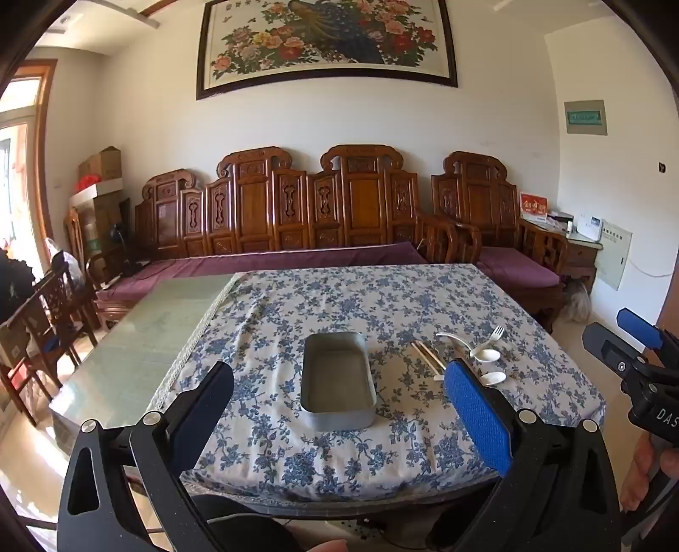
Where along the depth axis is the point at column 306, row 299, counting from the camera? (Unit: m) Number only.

0.79

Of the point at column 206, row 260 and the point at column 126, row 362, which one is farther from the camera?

point at column 206, row 260

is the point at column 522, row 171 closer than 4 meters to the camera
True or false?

true

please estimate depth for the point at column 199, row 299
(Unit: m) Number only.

0.81

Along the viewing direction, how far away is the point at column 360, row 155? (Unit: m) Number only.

1.48

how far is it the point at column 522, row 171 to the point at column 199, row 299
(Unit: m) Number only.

2.20

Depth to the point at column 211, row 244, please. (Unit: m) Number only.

1.61

